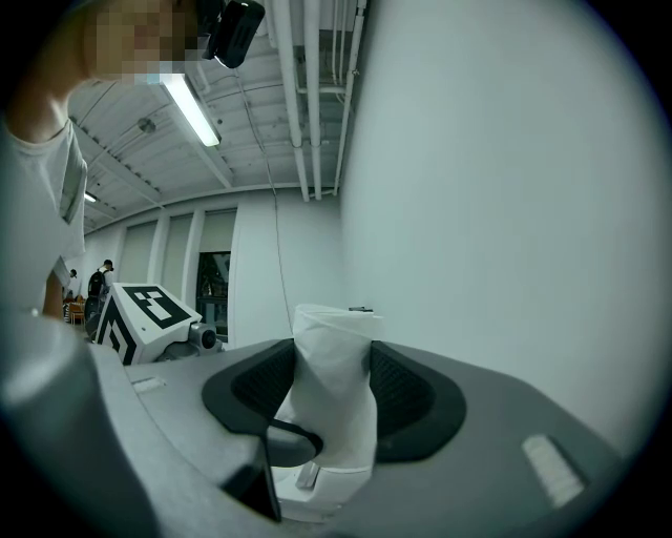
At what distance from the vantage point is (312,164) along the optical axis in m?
1.660

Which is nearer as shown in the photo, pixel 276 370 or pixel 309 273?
pixel 276 370

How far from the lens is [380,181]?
2.016 ft

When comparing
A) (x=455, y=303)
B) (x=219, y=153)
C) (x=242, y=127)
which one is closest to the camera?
(x=455, y=303)

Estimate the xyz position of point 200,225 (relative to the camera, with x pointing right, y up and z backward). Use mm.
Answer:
(-2280, 665, -2172)

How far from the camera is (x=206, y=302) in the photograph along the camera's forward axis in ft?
6.693

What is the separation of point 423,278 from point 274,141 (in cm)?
215.2

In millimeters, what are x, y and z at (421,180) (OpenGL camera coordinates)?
(213, 206, -332)

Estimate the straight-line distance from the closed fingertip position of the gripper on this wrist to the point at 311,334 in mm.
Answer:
15

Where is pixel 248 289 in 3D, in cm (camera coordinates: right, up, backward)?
(-108.6, -31.4, -184.3)

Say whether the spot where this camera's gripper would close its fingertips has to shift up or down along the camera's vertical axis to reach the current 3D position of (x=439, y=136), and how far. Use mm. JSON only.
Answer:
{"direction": "up", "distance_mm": 318}

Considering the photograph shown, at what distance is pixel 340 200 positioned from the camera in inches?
83.61

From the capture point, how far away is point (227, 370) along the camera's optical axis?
4.9 cm

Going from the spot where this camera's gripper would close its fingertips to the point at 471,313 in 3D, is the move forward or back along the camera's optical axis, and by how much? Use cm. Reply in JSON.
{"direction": "forward", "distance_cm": 10.0}

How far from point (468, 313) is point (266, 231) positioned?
225.8 centimetres

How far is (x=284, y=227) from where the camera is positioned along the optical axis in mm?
2099

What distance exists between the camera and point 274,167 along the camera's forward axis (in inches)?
76.75

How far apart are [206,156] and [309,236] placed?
1.671 m

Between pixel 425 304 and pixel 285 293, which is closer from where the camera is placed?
pixel 425 304

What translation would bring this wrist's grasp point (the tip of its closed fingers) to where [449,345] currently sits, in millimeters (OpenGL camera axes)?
(233, -105, -143)

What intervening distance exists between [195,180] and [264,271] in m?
1.988

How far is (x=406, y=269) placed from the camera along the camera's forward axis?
44.2 centimetres

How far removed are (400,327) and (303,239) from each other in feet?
5.856

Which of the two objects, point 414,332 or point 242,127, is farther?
point 242,127

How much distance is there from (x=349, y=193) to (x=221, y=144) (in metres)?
1.774

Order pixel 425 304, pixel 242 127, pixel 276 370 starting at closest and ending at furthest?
pixel 276 370, pixel 425 304, pixel 242 127

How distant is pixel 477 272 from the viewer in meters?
0.200
